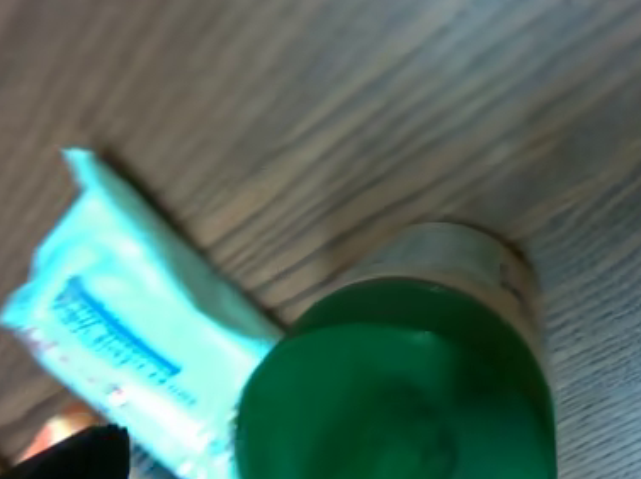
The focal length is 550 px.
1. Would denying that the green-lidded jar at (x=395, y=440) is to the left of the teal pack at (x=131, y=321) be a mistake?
no
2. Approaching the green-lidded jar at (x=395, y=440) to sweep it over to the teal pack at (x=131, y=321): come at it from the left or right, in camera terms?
right
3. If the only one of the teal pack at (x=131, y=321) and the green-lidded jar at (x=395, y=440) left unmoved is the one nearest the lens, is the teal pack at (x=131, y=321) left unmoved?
no
